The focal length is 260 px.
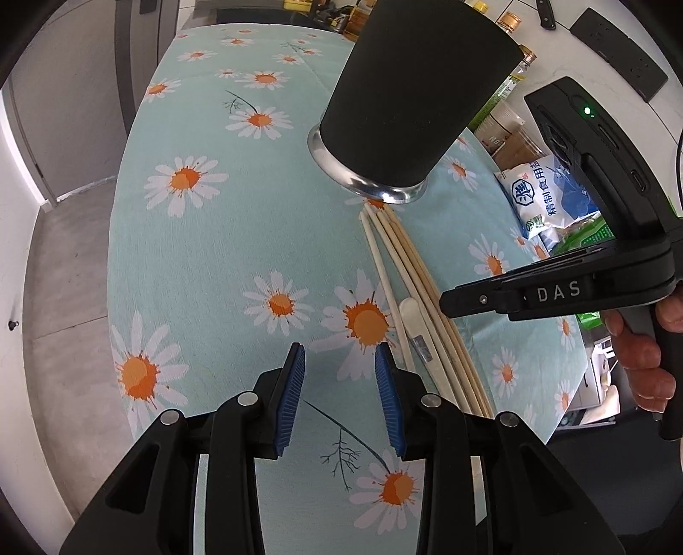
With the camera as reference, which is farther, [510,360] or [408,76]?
[510,360]

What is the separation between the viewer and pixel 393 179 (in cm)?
19.4

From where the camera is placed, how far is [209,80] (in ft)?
0.69

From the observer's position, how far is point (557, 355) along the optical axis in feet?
0.72

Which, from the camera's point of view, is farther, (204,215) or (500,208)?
(500,208)

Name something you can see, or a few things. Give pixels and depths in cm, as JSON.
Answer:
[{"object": "black utensil holder", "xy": [409, 102], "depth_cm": 13.2}, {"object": "salt bag", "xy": [550, 188], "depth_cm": 26.3}, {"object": "chopsticks", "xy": [409, 273], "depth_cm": 18.1}, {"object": "daisy tablecloth", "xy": [213, 238], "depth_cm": 14.5}]

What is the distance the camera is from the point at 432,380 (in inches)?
6.17

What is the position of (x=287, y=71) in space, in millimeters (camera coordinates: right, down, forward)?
(-75, -287, 262)

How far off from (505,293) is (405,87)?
0.13 meters

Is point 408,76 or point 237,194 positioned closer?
point 408,76

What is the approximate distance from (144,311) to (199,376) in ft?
0.16

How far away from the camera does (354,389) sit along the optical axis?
13.9cm

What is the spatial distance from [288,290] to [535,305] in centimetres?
12.5

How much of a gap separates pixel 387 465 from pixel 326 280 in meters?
0.12

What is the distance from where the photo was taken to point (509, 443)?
54mm

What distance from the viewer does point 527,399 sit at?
7.10 inches

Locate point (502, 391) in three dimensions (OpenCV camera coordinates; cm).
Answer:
(12.9, 8.6, 17.3)

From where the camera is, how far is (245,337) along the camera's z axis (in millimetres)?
130
